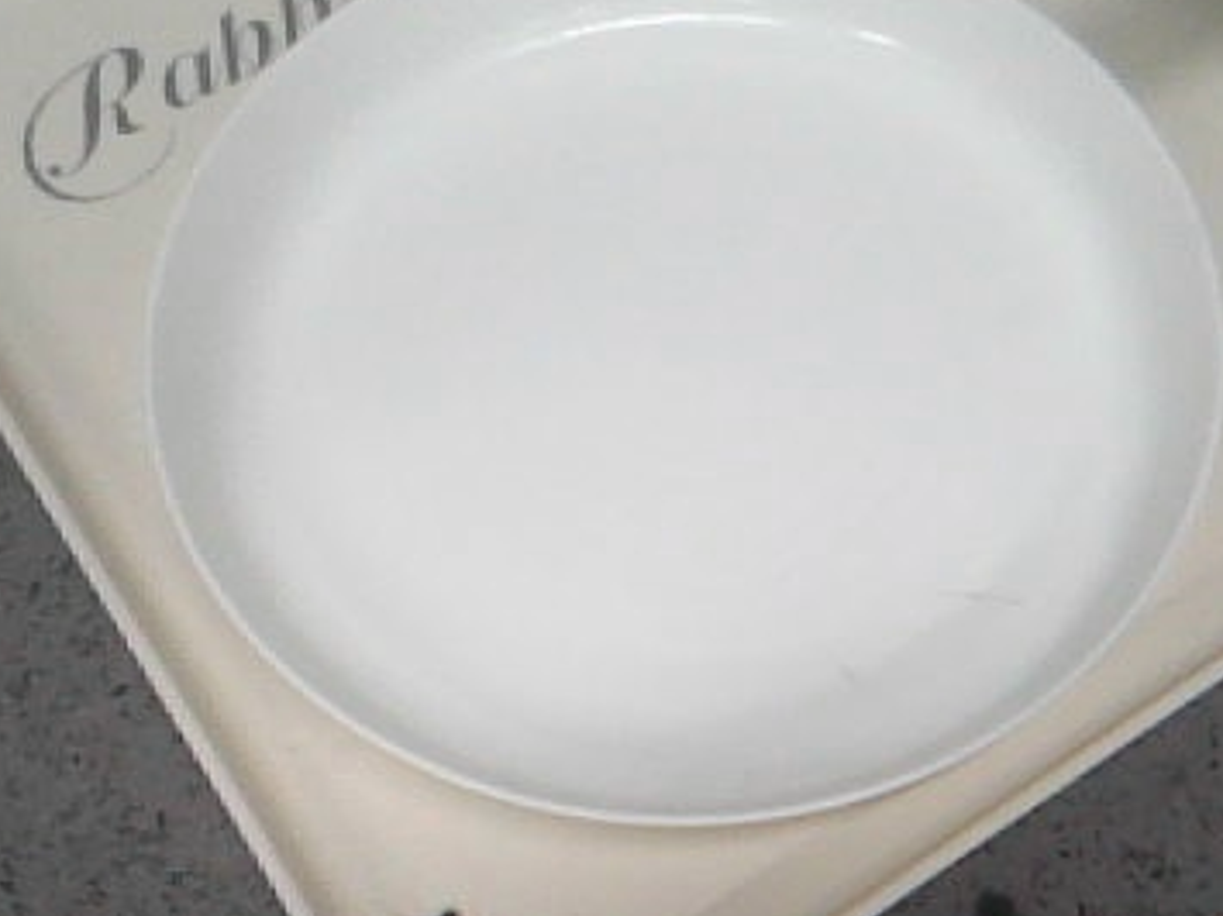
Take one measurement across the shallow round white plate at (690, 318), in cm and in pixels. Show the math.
Real size ≈ 18.5 cm
Opposite edges: (153, 371), (1221, 371)
Size in the image = 1221 - 153 = 1068 px
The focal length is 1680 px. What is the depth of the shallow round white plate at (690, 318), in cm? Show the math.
Depth = focal length * real size / size in the image = 1680 * 18.5 / 1068 = 29.1 cm
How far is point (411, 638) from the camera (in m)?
0.288
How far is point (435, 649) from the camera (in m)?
0.287
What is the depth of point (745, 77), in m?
0.334
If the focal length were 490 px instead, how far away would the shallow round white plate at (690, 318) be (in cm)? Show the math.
Depth = focal length * real size / size in the image = 490 * 18.5 / 1068 = 8.5 cm
